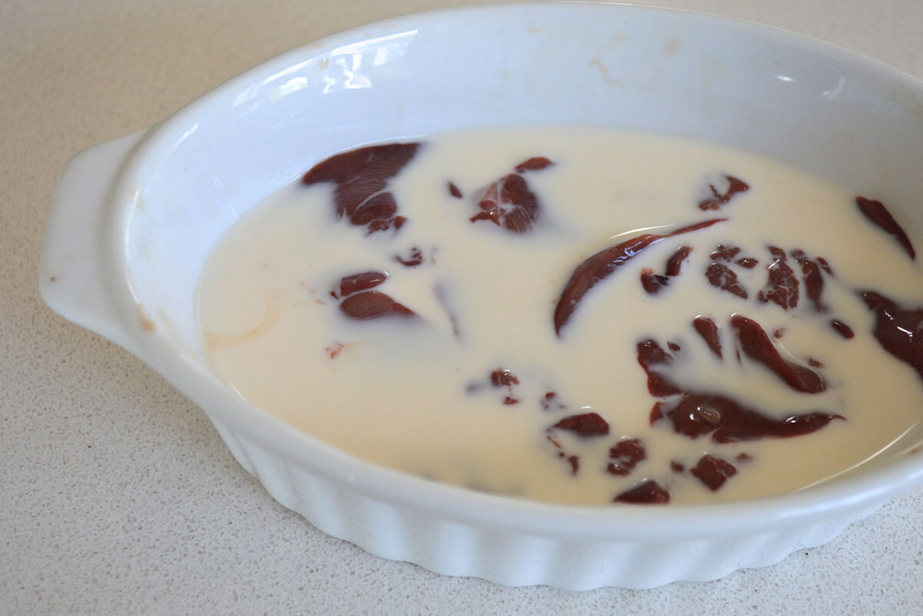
What is the depth value of the dark red liver slice at pixel (608, 268)? Answer in cm.
Answer:
The depth is 39.5 centimetres.
